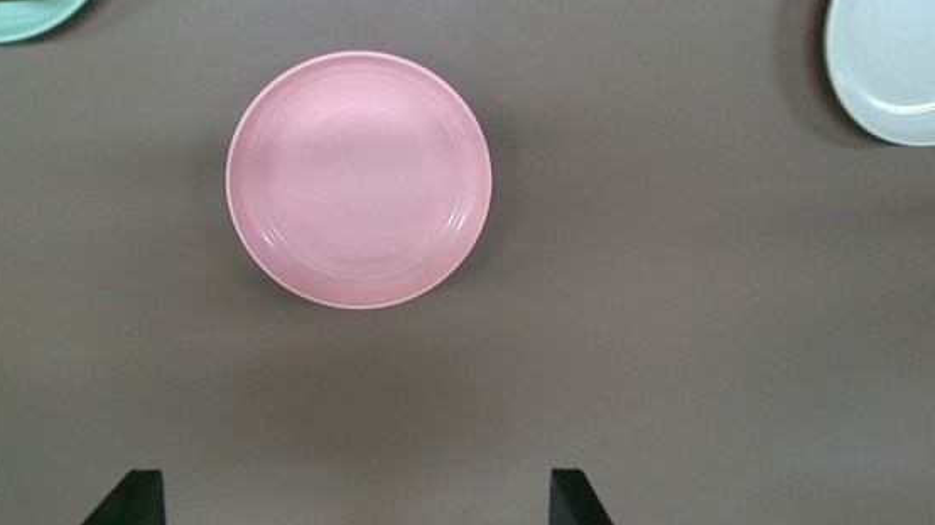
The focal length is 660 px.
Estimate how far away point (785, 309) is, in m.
0.57
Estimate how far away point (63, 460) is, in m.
0.57
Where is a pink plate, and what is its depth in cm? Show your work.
Pixel: (360, 179)
Edges: (225, 180), (491, 180)
Span in pixels = 491 - 225 = 266 px
Actual span: about 19.9 cm
Depth = focal length * actual span / span in pixels = 660 * 19.9 / 266 = 49.4 cm
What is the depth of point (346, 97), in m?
0.49
